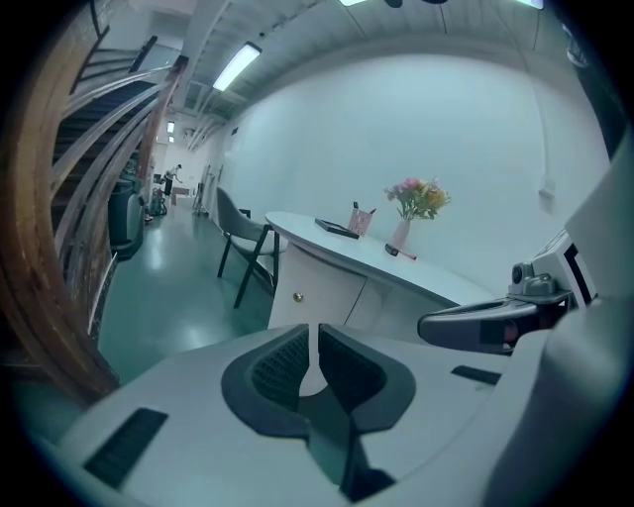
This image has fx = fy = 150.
**What is the distance between the camera and pixel (324,176)? (Unit: inches) A rough figure will do. Answer in a sentence.**
Pixel (324,176) sits 40 inches from the camera.

**Distance of the small round knob located at (296,296) from the lens? (Unit: inches) A rough figure will do. Answer in a sentence.**
Relative to the camera, the small round knob located at (296,296) sits at a depth of 16 inches.

**checking depth order, pixel (258,133) or pixel (346,200) nearer the camera? Answer in a sentence.**
Of pixel (346,200) and pixel (258,133), the one nearer the lens is pixel (346,200).

